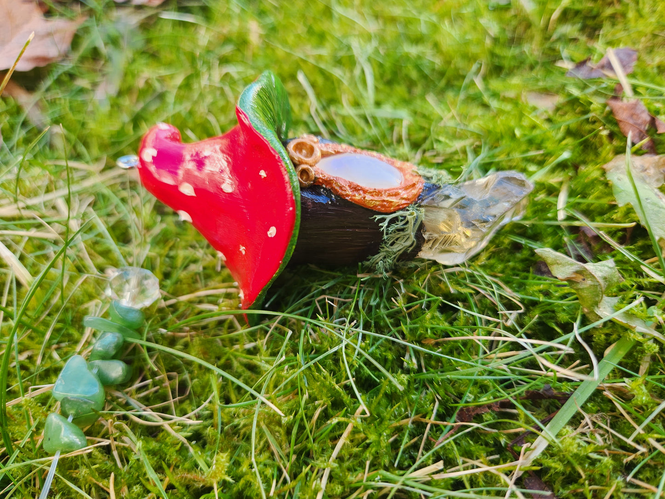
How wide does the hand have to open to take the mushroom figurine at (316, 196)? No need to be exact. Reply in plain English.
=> It measures about 2 inches.
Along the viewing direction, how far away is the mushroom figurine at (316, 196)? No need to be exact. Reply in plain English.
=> The camera is 6 inches from the mushroom figurine at (316, 196).
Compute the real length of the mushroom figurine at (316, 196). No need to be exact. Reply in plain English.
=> Maybe 4 inches.
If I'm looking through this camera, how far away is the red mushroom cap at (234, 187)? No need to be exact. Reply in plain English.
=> Close to 6 inches.
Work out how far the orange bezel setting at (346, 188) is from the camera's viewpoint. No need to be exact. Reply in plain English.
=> Roughly 6 inches.
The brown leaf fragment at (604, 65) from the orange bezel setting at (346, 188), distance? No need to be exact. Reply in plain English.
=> Looks like 4 inches.
